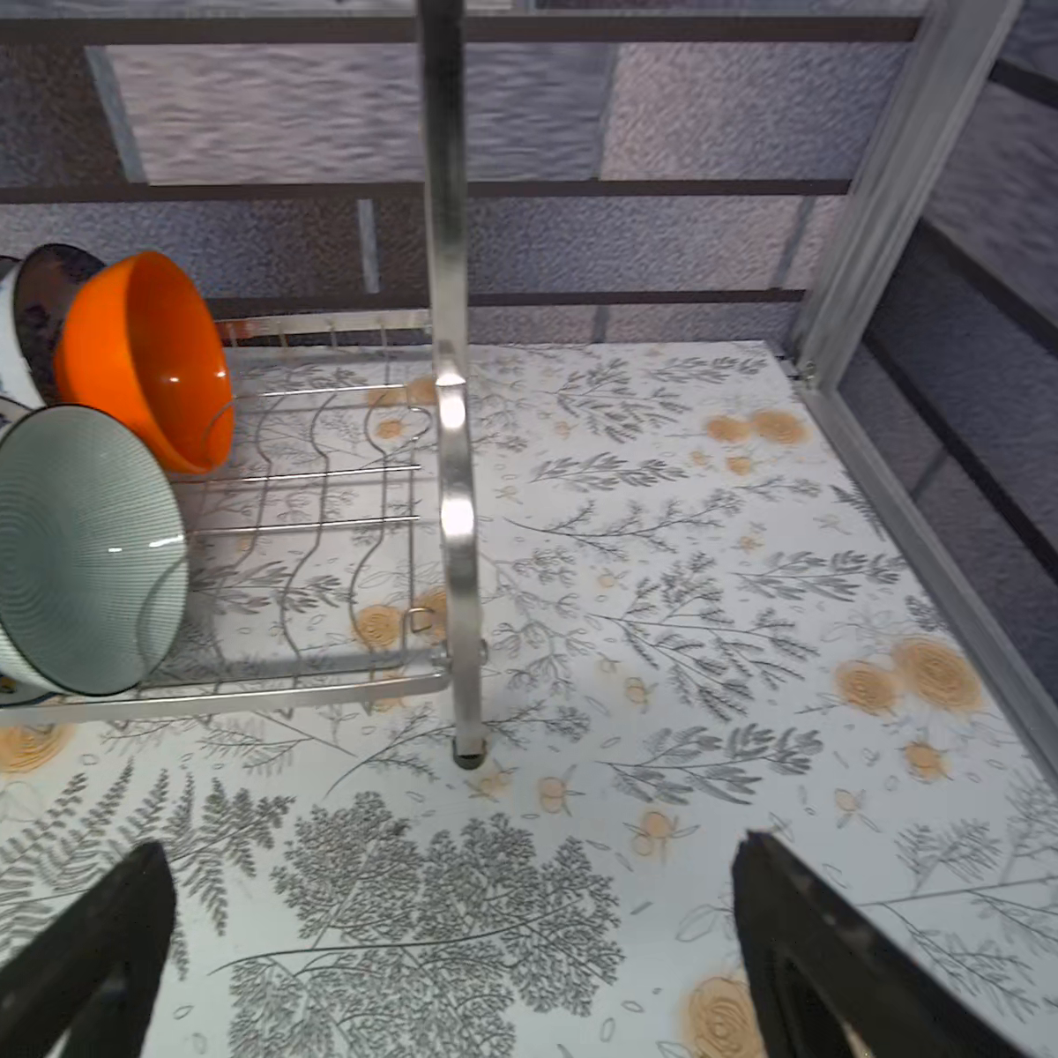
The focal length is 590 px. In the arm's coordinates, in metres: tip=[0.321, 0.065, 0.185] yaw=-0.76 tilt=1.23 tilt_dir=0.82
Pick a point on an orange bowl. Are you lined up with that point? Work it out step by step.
Orange bowl: pixel (183, 402)
Spot straight below the gripper: (458, 1027)
Gap right in the picture ≈ -0.166 m
Gap up in the picture ≈ 0.273 m
Picture right, in the arm's axes = (cos(yaw), sin(yaw)) = (cos(-0.76), sin(-0.76)) = (0.725, -0.689)
Picture up, in the arm's axes = (-sin(yaw), cos(yaw)) = (0.689, 0.725)
Move = gap right × picture right + gap up × picture up = -0.166 × (0.725, -0.689) + 0.273 × (0.689, 0.725) = (0.068, 0.312) m
Goal = tip + move = (0.321, 0.065) + (0.068, 0.312) = (0.389, 0.377) m
Length of the move = √(0.068² + 0.312²) = 0.319 m
Lined up (within 0.02 m)? 0.319 ≥ 0.02, so no
